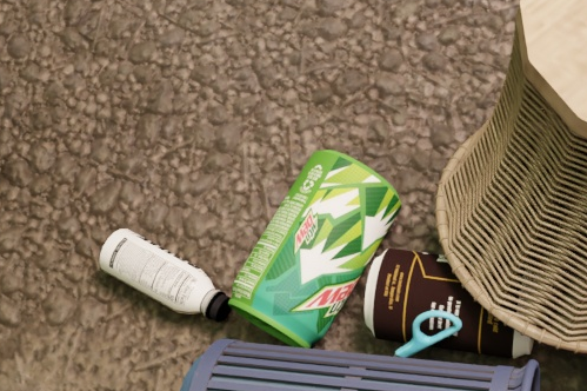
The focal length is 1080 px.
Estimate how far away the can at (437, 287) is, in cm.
83.6
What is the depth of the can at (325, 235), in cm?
85.6
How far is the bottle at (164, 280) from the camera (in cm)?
89.1
